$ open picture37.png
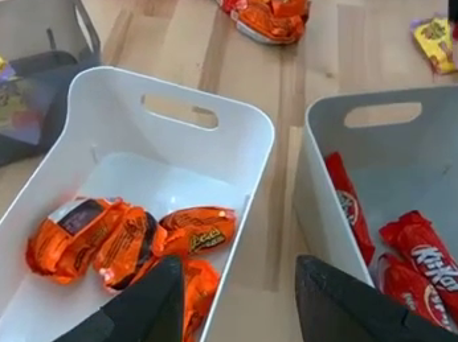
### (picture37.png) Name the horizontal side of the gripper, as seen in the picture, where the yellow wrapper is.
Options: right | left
right

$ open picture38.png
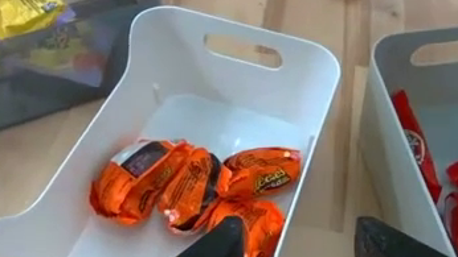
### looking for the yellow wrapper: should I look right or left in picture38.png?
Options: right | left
left

